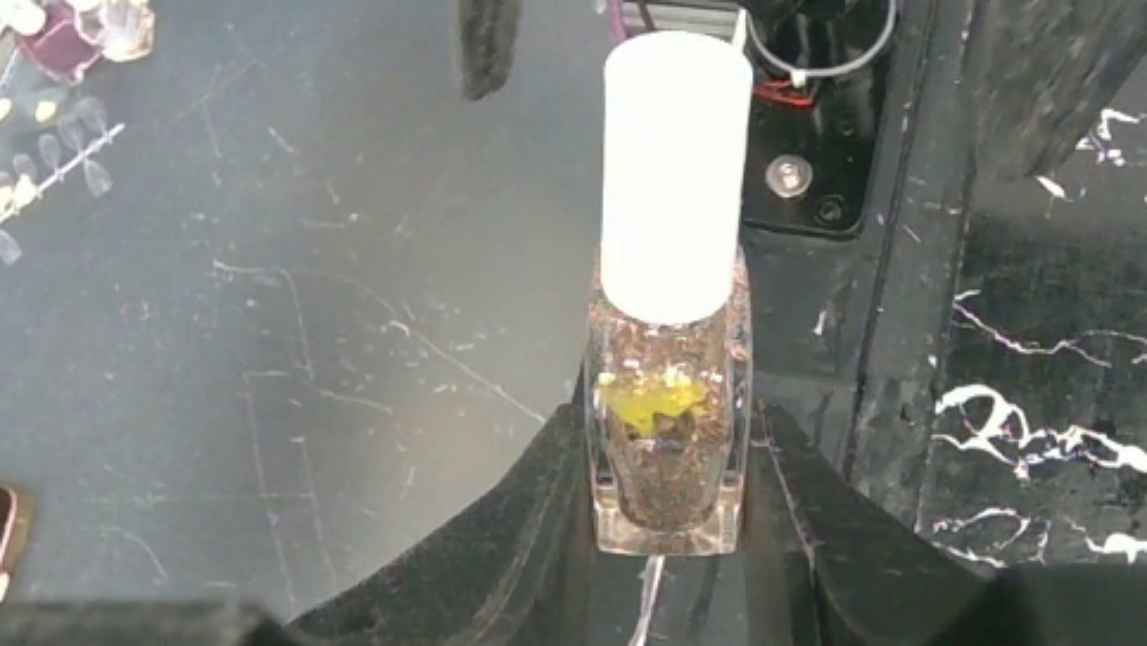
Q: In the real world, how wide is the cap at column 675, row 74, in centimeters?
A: 1.5 centimeters.
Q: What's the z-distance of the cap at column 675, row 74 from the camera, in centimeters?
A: 10.6 centimeters.
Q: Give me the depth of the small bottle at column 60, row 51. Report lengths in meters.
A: 0.547 meters.
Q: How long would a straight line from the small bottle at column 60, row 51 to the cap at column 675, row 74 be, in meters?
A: 0.564 meters.
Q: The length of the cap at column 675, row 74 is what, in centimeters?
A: 3.4 centimeters.
